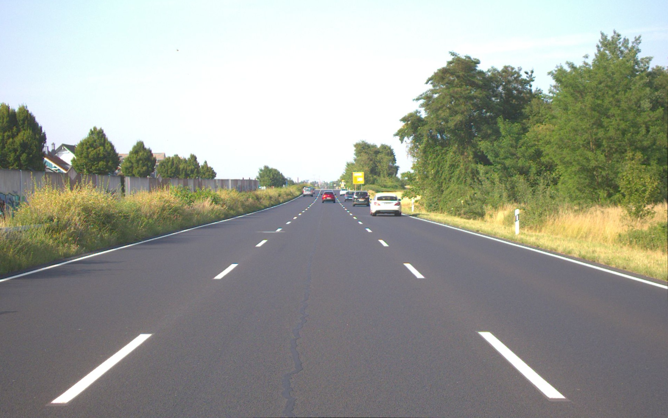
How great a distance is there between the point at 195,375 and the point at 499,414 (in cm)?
278

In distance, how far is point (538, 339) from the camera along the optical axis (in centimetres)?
1224

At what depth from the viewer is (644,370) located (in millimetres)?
10207

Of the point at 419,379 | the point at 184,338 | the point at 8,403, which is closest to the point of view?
the point at 8,403

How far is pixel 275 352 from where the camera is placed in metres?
11.2

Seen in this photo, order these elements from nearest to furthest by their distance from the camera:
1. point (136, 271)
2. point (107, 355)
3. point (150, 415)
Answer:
1. point (150, 415)
2. point (107, 355)
3. point (136, 271)

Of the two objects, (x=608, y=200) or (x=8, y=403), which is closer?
(x=8, y=403)

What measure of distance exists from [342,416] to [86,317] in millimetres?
7159

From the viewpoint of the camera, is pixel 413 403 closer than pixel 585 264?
Yes

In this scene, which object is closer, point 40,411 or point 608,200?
point 40,411

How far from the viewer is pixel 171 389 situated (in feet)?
29.8

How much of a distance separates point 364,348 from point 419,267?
12094 millimetres

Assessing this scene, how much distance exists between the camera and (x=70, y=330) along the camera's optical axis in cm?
1288

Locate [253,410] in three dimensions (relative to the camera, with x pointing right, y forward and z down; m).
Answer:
(-0.54, 8.24, 1.41)

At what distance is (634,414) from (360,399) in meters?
1.93

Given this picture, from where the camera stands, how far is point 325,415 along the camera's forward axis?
26.6ft

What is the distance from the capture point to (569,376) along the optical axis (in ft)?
32.0

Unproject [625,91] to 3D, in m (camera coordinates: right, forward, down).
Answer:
(17.41, 70.72, -6.65)

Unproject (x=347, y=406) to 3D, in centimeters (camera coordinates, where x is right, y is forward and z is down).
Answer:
(11, 833, 140)

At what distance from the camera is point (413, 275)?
21504mm

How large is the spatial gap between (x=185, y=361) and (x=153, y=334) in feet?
6.73

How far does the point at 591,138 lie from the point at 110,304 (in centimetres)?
5483

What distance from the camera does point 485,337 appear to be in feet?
40.4
